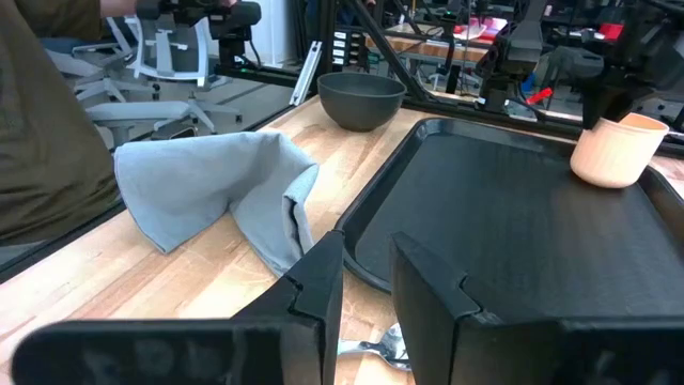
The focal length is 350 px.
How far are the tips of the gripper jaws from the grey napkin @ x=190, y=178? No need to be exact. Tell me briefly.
Distance is 10 inches.

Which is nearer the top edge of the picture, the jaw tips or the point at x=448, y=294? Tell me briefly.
The jaw tips are nearer the top of the picture than the point at x=448, y=294.

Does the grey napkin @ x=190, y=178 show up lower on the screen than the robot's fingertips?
No.

